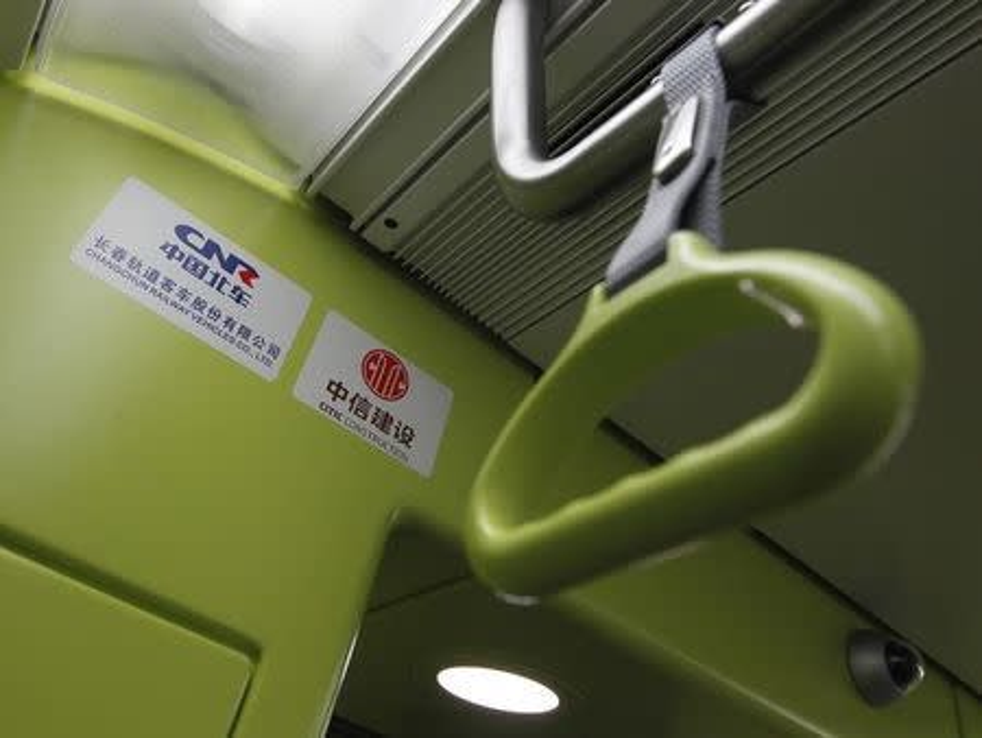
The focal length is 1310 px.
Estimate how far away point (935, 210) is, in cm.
81.4
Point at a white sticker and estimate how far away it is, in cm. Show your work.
Position in the image: (195, 278)
Edge pixels: (99, 217), (291, 339)
Apparent size = √((291 - 99)² + (339 - 217)²) = 227 px
True size ≈ 14.6 cm
Distance = focal length × true size / apparent size = 1310 × 14.6 / 227 = 84.3 cm
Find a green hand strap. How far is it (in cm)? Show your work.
Position in the image: (708, 472)
Edge pixels: (468, 538), (900, 302)
Apparent size = √((900 - 468)² + (538 - 302)²) = 492 px
True size ≈ 18.1 cm
Distance = focal length × true size / apparent size = 1310 × 18.1 / 492 = 48.2 cm
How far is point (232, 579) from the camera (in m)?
0.782
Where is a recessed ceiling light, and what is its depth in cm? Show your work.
Position in the image: (498, 688)
Edge pixels: (437, 675), (557, 704)
Apparent size = √((557 - 437)² + (704 - 675)²) = 123 px
True size ≈ 10.9 cm
Distance = focal length × true size / apparent size = 1310 × 10.9 / 123 = 116.1 cm
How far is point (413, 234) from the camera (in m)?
0.920
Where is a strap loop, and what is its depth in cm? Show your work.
Position in the image: (681, 162)
Edge pixels: (618, 291), (716, 29)
Apparent size = √((716 - 618)² + (291 - 29)²) = 280 px
True size ≈ 11.9 cm
Distance = focal length × true size / apparent size = 1310 × 11.9 / 280 = 55.7 cm
